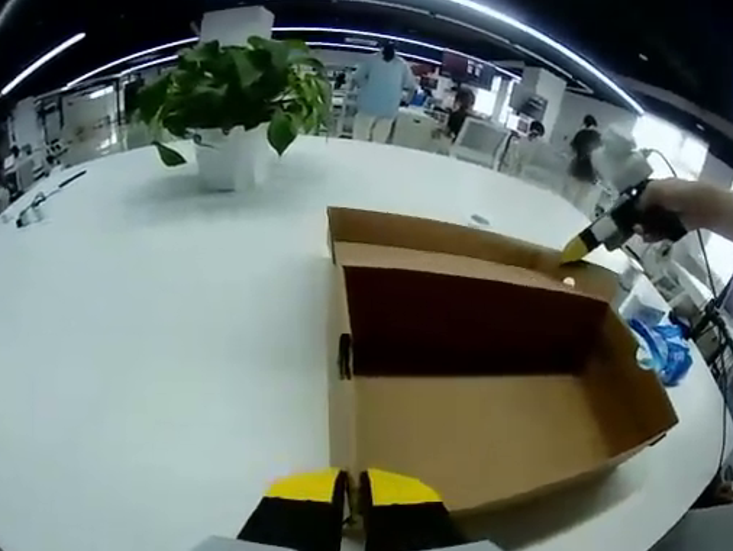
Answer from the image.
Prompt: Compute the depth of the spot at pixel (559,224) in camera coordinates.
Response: 74.0cm

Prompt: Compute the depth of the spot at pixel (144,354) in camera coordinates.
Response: 21.5cm

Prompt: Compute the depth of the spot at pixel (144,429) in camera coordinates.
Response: 16.2cm

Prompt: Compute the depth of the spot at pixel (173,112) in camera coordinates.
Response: 36.6cm

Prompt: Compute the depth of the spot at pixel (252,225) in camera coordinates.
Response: 41.5cm

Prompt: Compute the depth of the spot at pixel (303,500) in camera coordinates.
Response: 7.1cm

